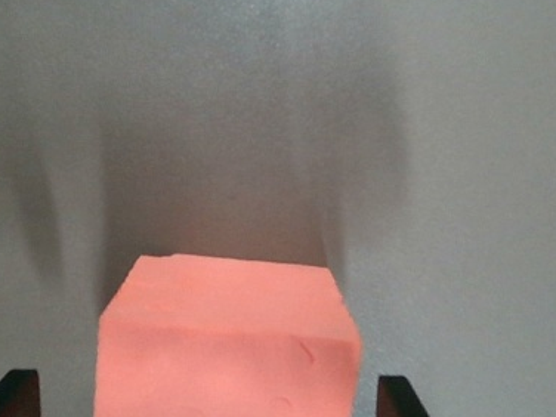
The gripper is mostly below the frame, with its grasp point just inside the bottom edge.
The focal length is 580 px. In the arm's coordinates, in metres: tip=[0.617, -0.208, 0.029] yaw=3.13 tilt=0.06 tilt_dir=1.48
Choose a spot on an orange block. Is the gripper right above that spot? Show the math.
Orange block: pixel (219, 413)
Where the gripper would land: (209, 404)
Gap right in the picture ≈ 0.005 m
Gap up in the picture ≈ 0.013 m
Picture right, in the arm's axes = (cos(yaw), sin(yaw)) = (cos(3.13), sin(3.13)) = (-1.000, 0.012)
Picture up, in the arm's axes = (-sin(yaw), cos(yaw)) = (-0.012, -1.000)
Move = gap right × picture right + gap up × picture up = 0.005 × (-1.000, 0.012) + 0.013 × (-0.012, -1.000) = (-0.005, -0.013) m
Goal = tip + move = (0.617, -0.208) + (-0.005, -0.013) = (0.612, -0.221) m
Distance to move = √((-0.005)² + (-0.013)²) = 0.014 m
Lined up (within 0.02 m)? 0.014 < 0.02, so yes
